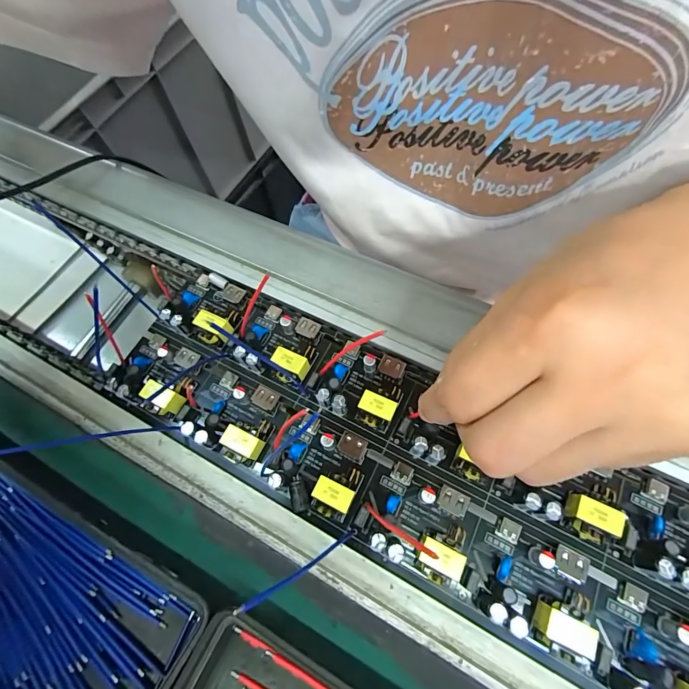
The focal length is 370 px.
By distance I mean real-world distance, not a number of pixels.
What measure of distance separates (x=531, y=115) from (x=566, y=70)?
0.019 m

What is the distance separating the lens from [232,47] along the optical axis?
0.196 m

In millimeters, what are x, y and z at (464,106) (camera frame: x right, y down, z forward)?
(61, -121, 189)

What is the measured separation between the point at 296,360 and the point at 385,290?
63mm

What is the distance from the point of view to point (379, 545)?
6.21 inches

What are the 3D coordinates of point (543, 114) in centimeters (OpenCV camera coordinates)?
(8.6, -10.0, 16.0)

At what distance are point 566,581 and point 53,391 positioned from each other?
0.879 ft

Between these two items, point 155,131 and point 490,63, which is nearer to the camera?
point 490,63

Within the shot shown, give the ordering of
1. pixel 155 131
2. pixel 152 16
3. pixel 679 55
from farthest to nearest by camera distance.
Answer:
pixel 155 131
pixel 152 16
pixel 679 55

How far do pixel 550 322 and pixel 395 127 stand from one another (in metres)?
0.156

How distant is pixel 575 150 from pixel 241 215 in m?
0.185

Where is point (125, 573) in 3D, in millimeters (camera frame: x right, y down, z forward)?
(-91, 94, 152)

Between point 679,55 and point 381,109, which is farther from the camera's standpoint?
point 381,109

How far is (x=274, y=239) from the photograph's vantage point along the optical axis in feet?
0.743

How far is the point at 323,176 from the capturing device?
0.798 feet

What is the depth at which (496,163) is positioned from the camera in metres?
0.188

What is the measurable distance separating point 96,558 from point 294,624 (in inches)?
3.43

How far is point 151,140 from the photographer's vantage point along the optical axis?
549 millimetres

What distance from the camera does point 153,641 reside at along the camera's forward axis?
145mm

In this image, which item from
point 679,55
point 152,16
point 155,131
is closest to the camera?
point 679,55

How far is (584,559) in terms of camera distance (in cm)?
15.7

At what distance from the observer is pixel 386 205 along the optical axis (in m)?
0.246

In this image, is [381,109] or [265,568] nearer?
[265,568]
